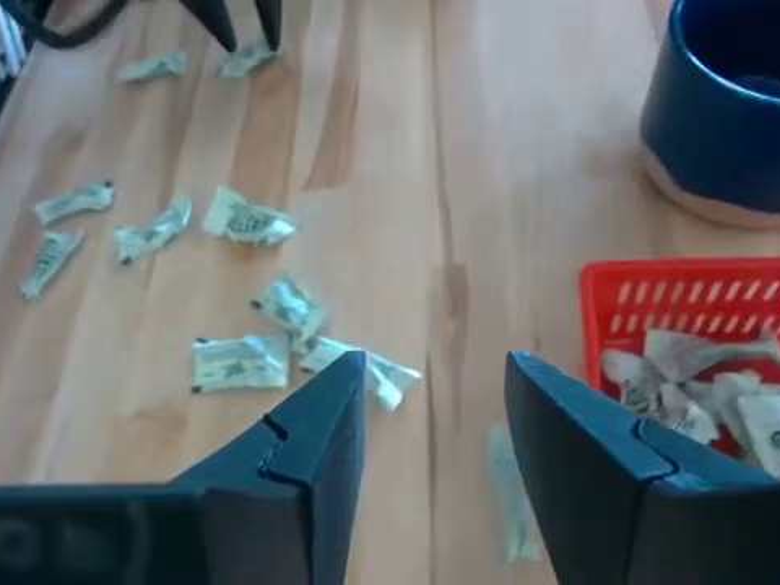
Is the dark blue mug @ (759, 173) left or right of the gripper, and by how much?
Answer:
right: 14.9 centimetres
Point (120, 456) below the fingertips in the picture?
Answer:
yes
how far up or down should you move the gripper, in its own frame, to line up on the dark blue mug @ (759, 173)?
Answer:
up: 2.3 centimetres
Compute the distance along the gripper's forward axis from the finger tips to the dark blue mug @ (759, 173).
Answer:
13.8 centimetres
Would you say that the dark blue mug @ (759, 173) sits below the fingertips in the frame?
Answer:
no
